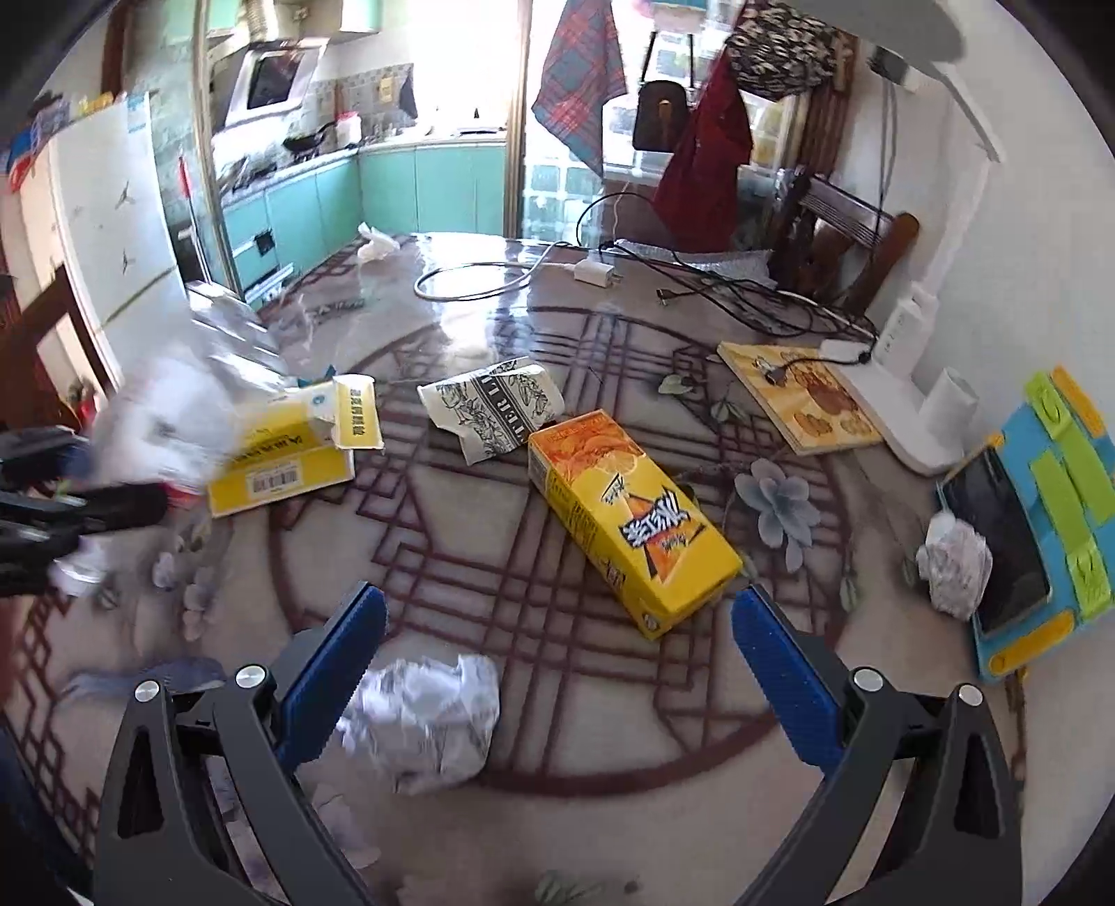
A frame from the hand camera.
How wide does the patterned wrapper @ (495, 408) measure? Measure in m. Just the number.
0.081
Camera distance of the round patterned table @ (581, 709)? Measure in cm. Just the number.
18.6
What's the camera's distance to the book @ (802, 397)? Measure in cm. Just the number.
36.0
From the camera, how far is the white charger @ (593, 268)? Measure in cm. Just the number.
47.9
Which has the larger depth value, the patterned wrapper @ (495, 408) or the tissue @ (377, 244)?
tissue
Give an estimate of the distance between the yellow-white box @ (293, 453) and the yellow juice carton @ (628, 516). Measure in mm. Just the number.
218
